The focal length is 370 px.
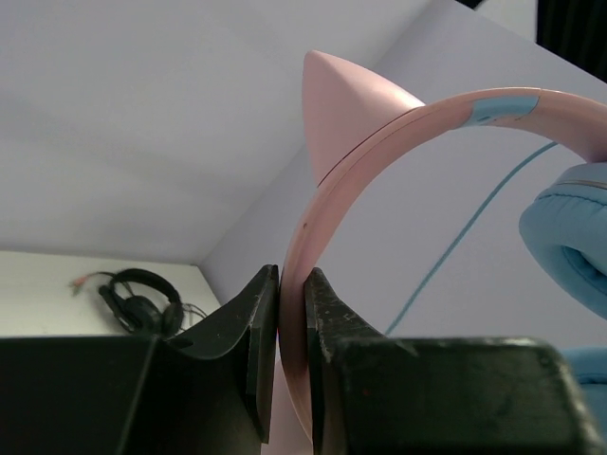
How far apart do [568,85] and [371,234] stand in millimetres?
468

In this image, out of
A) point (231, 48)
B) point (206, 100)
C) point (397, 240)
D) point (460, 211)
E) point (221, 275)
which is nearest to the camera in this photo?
point (231, 48)

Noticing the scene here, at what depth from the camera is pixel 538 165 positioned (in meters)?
0.691

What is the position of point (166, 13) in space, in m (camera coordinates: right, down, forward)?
(-0.209, -0.328, 0.549)

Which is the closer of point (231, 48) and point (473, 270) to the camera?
point (231, 48)

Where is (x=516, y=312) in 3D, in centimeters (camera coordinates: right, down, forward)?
(38.9, 14.7, 68.0)

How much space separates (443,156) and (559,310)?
0.359m

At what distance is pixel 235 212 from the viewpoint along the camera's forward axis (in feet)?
3.312

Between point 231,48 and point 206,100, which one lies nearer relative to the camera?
point 231,48

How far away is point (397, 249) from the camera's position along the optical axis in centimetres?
80.0

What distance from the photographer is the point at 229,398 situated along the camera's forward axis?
0.198 feet

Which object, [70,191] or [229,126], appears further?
[229,126]

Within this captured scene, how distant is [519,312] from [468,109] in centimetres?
67.1

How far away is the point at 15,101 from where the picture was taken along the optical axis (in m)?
0.516

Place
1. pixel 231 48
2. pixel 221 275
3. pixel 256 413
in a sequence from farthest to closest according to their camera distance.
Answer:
pixel 221 275 > pixel 231 48 > pixel 256 413

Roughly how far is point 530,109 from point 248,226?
0.914 m

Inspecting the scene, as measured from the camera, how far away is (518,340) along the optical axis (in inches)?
1.35

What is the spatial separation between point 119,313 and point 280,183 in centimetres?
49.6

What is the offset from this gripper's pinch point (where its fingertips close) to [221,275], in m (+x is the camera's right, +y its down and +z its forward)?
(-0.233, 0.103, 0.895)

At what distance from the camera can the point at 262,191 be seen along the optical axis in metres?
1.009

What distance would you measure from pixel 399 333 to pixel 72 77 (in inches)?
28.98

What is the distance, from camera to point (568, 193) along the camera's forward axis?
0.470 ft

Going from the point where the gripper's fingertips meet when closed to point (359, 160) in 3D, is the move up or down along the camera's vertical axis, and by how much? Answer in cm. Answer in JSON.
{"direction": "up", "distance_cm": 4.0}

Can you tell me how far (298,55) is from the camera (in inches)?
29.39

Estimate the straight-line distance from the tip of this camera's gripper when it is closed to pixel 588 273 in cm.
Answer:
12.8

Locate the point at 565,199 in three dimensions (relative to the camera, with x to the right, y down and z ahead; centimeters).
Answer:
(10.2, -1.3, 14.4)

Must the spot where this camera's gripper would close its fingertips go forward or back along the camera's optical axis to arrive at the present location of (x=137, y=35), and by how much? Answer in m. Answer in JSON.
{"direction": "forward", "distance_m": 0.399}
